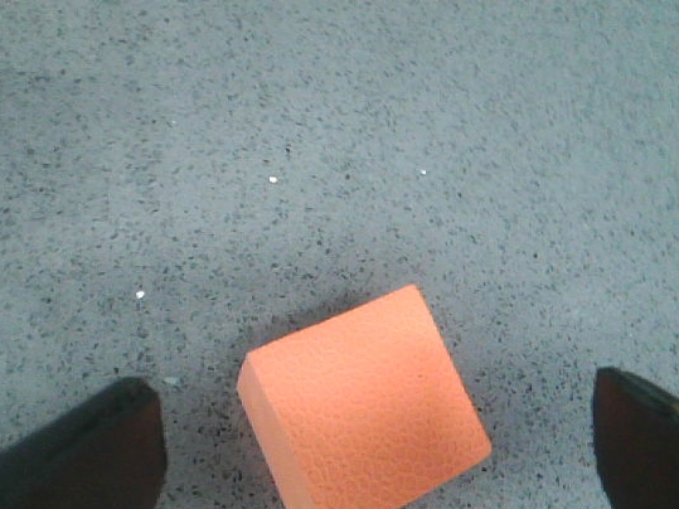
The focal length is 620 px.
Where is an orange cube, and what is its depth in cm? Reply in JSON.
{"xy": [359, 408], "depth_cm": 18.4}
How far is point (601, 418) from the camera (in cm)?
10.0
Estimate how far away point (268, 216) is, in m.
0.27
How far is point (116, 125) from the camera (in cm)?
26.3
